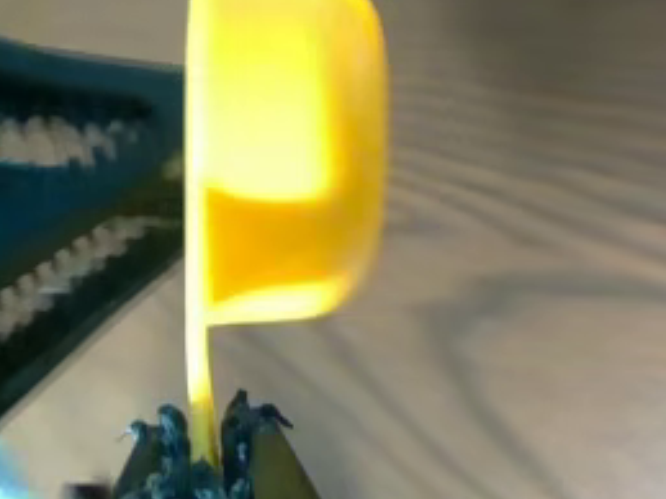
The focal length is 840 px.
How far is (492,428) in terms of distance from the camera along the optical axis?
282 millimetres

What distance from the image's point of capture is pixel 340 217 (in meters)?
0.116

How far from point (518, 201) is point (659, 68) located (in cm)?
5.8

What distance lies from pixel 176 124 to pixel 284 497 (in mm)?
92

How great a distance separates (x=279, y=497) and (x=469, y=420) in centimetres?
22.3

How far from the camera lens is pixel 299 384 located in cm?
36.1

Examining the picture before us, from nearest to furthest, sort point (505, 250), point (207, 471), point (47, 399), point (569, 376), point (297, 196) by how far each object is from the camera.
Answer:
point (207, 471) < point (297, 196) < point (569, 376) < point (505, 250) < point (47, 399)

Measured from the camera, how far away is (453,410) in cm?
29.5

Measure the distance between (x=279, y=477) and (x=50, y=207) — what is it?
73mm

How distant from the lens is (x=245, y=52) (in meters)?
0.113

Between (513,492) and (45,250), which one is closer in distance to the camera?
(45,250)

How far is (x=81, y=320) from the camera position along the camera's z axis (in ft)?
0.548

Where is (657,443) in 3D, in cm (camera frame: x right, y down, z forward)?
(8.3, 5.0, 24.1)

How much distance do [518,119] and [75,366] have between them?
0.373 meters

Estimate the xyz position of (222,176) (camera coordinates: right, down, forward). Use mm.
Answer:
(-15, -10, 108)

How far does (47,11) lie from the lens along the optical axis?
0.717m

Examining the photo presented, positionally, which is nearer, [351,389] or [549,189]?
[549,189]

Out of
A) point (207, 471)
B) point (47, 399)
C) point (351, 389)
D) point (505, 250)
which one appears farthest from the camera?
point (47, 399)

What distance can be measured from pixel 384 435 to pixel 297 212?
220mm

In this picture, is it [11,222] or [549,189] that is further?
[549,189]

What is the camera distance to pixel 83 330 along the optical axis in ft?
0.552

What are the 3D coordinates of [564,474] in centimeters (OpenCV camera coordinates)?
(6.5, 6.4, 26.1)

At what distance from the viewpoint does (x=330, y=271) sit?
0.117 meters
